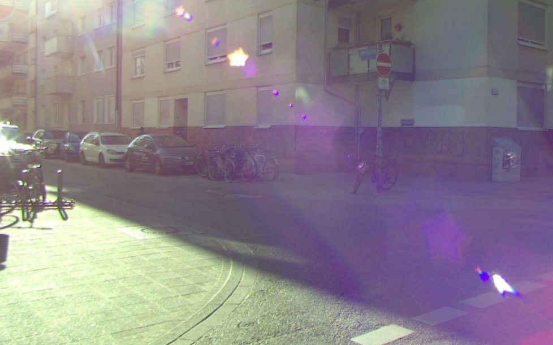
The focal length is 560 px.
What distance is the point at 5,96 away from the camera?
5343 cm

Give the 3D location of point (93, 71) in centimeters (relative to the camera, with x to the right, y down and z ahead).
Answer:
(-1182, -637, 3764)

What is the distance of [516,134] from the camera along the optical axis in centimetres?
1765

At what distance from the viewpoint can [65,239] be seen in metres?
8.10

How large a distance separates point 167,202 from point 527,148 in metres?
12.3

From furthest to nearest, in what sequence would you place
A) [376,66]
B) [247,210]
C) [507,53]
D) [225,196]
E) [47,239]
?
[507,53] → [376,66] → [225,196] → [247,210] → [47,239]

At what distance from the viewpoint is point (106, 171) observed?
21301mm

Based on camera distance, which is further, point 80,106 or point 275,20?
point 80,106

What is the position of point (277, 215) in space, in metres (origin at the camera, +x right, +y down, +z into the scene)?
(0.04, 0.74, 10.00)

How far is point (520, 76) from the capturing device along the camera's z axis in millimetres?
17688

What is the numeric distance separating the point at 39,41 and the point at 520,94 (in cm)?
4247

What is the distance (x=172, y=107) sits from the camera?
28357 millimetres

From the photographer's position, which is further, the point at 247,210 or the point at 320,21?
the point at 320,21

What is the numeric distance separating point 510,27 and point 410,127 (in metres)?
4.63

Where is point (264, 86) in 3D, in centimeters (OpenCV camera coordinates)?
(-46, -322, 2174)

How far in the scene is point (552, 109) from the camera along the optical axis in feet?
62.1

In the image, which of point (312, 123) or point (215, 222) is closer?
point (215, 222)

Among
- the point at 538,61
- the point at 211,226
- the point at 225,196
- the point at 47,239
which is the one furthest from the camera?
the point at 538,61

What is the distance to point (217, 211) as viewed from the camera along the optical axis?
1059 cm

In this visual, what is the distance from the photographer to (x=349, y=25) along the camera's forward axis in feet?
69.8

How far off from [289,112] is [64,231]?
12534mm

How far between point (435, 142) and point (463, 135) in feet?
3.94

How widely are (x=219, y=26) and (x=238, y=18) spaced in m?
1.74
